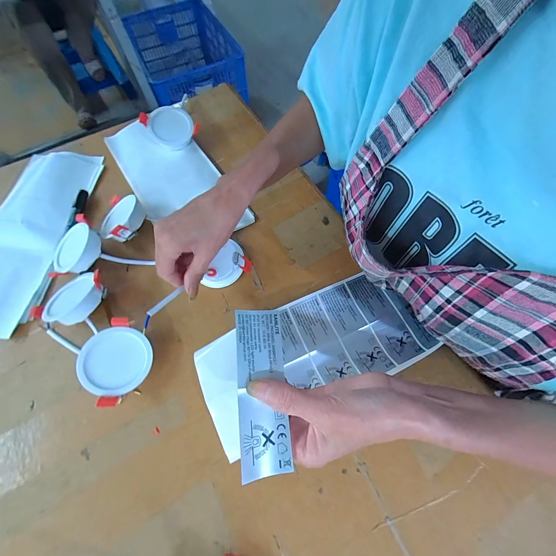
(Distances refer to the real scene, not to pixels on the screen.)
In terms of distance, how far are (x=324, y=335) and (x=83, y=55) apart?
2.255m

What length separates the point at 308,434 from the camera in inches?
7.77

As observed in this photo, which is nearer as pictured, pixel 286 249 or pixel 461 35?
pixel 461 35

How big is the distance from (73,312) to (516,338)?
42.8 centimetres

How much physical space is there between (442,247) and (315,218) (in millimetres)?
225

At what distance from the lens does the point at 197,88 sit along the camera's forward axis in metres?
1.386

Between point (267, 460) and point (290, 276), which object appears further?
point (290, 276)

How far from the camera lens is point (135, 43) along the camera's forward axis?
5.423ft

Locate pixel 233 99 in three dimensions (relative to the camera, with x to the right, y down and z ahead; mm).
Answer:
(-89, -359, 532)

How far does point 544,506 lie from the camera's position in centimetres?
25.9

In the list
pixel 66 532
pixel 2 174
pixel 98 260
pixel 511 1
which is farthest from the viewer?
pixel 2 174

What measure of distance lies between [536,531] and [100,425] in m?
0.453

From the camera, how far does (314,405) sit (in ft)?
0.610

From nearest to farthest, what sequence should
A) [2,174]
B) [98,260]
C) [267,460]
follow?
[267,460] < [98,260] < [2,174]

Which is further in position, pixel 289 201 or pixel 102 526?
pixel 289 201

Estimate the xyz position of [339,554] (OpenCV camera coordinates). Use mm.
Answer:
(58, 261, 250)

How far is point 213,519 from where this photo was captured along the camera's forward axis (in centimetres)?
26.1

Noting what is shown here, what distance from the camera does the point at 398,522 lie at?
0.258 m

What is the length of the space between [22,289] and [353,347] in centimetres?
44.9

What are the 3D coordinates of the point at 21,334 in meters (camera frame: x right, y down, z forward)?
(-0.330, 0.073, 0.342)

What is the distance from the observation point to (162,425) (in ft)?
0.977

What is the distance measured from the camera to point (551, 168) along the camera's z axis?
0.477 ft

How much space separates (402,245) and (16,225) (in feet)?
1.728
